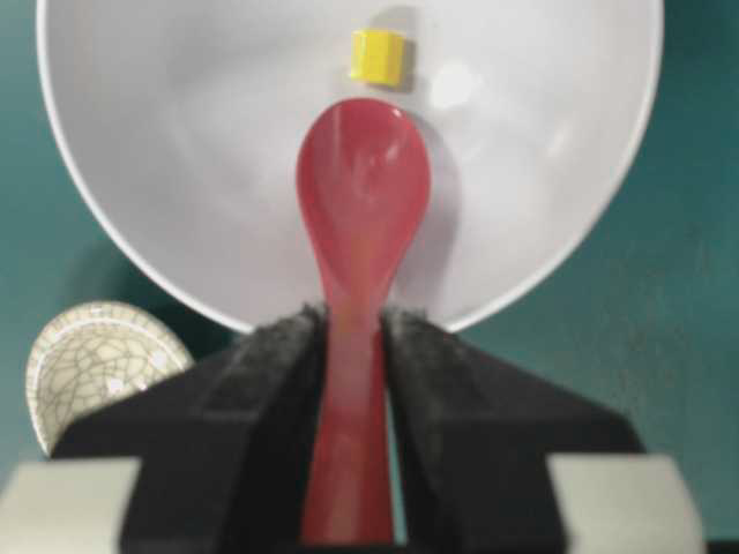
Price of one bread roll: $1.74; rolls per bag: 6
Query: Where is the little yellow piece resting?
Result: In the white bowl
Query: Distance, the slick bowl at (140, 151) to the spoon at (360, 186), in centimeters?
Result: 6.4 cm
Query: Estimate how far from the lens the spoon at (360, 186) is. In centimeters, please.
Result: 19.1 cm
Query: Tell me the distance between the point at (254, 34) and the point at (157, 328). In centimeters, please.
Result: 9.7 cm
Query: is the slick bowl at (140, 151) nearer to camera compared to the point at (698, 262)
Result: yes
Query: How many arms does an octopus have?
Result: Eight arms
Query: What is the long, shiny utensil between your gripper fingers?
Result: It is a spoon.
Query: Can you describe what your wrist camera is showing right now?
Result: My black gripper fingers with pale tips are around the handle of a red spoon, which reaches over a large white bowl. A small yellow block is inside the bowl, and a little dish with a crackled glaze sits to the left. Everything is on a dark teal surface.
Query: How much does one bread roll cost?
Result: $1.74
